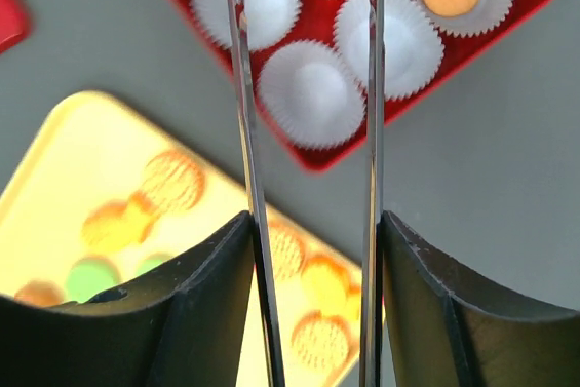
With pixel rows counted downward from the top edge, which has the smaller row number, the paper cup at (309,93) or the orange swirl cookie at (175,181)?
the paper cup

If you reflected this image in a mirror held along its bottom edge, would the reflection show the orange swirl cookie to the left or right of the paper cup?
left

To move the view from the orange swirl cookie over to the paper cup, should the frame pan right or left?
right

